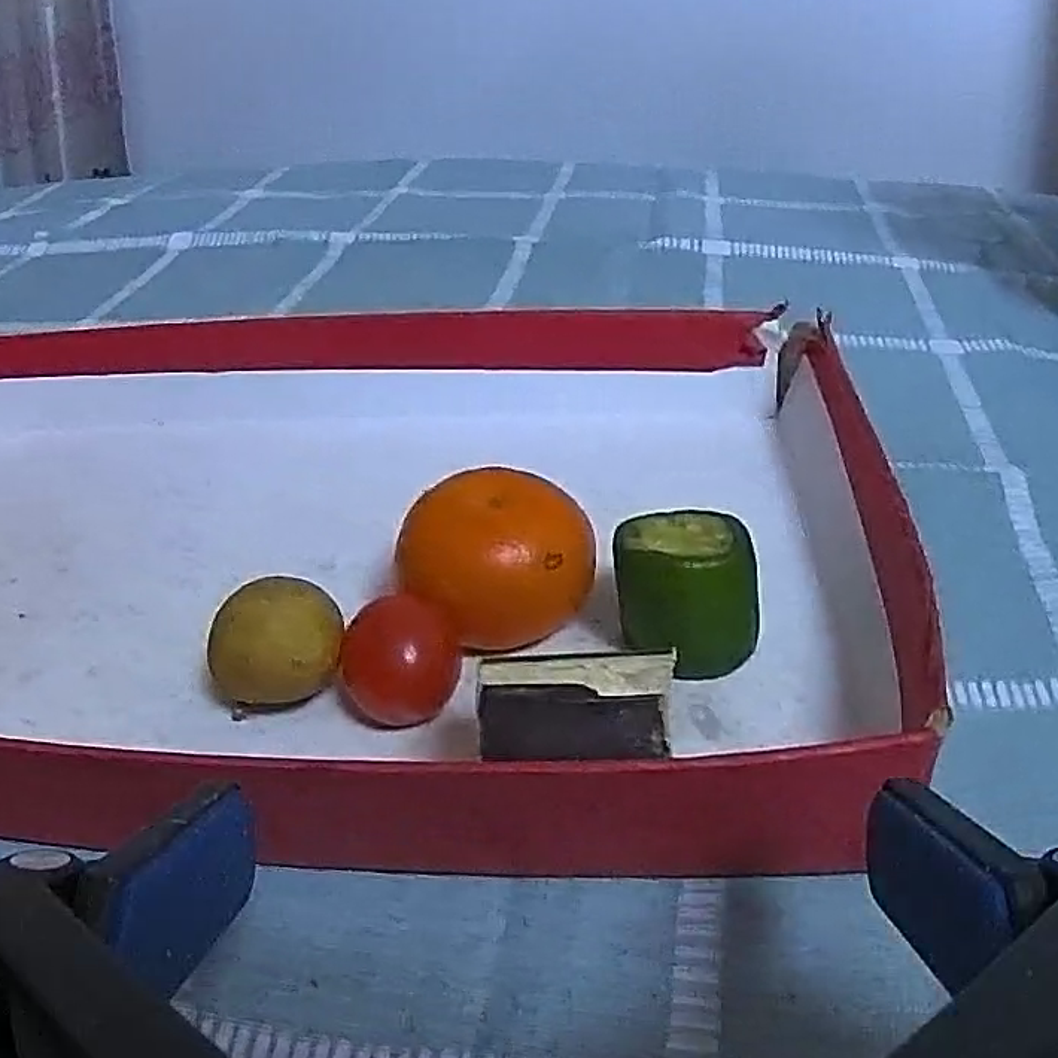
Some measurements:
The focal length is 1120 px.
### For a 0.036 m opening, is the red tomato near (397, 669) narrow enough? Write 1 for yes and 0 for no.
1

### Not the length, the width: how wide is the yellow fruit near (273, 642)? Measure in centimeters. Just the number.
2.9

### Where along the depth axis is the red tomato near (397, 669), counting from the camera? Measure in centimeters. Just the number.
22.2

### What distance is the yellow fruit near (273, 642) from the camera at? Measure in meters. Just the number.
0.222

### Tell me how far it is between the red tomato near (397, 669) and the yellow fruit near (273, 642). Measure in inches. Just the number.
1.0

